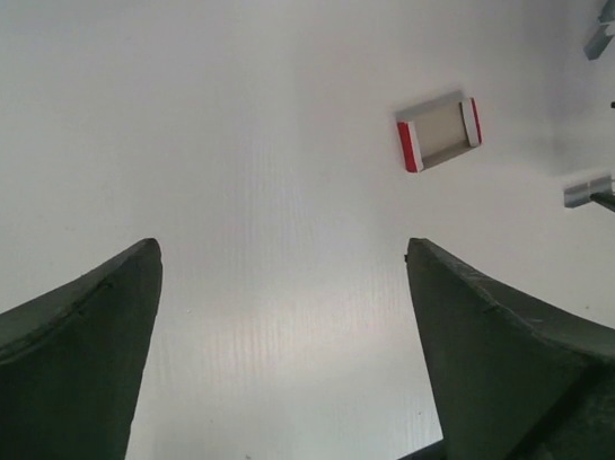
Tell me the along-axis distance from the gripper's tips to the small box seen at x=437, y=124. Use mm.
188 mm
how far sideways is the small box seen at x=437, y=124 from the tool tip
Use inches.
right 4.4 in
